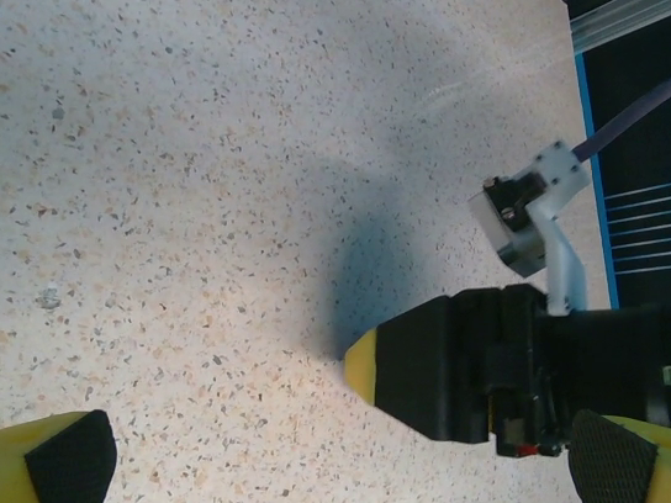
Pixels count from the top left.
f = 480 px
I'd like the distance from the camera to point x=131, y=85. -> 20.6 centimeters
When you look at this picture and think about how far things are from the camera, which would you say is nearer, point x=170, y=14 or point x=19, y=131? -> point x=19, y=131
What's the camera's distance to point x=35, y=206? -> 17.3 centimeters
Checking: how far is point x=342, y=24 from my camera right now? -> 31.6 centimeters
Depth of point x=106, y=33 from the viewer? -> 20.2 centimeters
